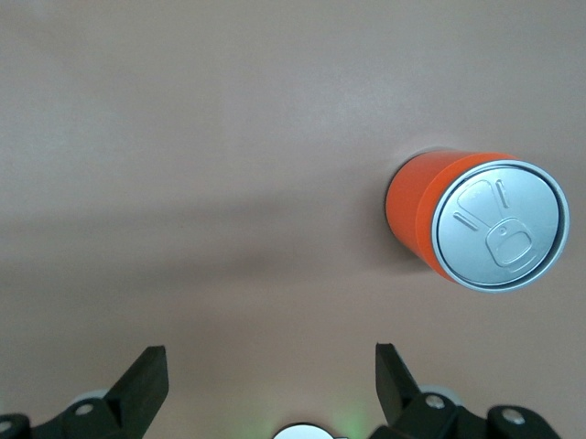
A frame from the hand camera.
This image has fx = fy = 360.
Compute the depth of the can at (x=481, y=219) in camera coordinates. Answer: 0.424 metres
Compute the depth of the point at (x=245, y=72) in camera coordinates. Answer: 0.580 metres
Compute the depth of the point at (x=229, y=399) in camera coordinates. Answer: 0.709 metres
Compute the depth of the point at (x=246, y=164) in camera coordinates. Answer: 0.611 metres
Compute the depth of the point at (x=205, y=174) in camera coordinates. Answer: 0.616 metres
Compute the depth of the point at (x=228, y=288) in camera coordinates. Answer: 0.660 metres
